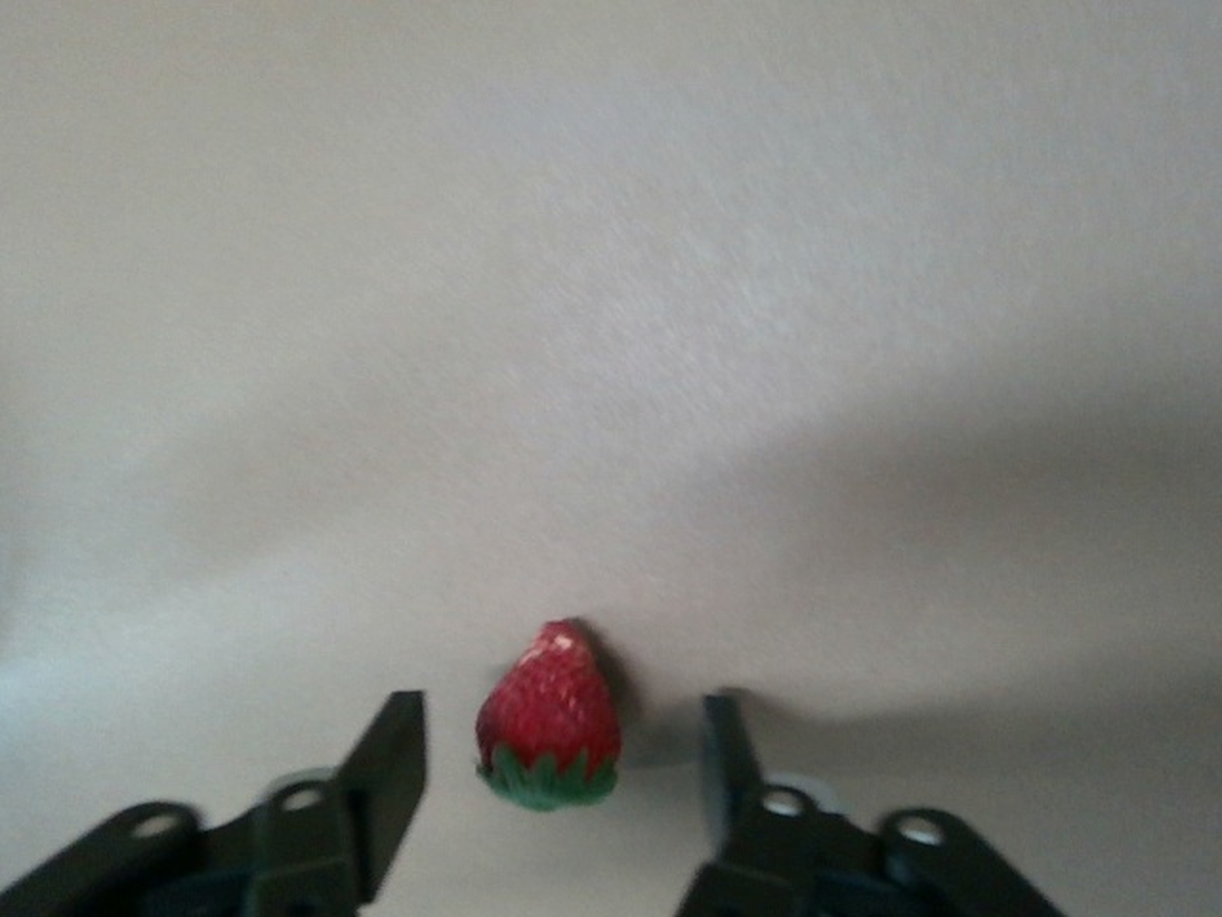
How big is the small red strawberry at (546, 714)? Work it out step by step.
Physical size ≈ 3.6 cm
Edge pixels: (539, 632), (555, 809)
Size in the image = √((555 − 539)² + (809 − 632)²) = 178 px
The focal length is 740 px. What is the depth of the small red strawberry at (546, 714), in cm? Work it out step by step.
Distance = focal length × physical size / size in the image = 740 × 3.6 / 178 = 15.0 cm
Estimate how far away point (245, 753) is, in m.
0.208
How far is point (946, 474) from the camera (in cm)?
13.4
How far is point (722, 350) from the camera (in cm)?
14.6
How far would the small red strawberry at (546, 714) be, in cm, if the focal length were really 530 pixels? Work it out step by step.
Distance = focal length × physical size / size in the image = 530 × 3.6 / 178 = 10.7 cm
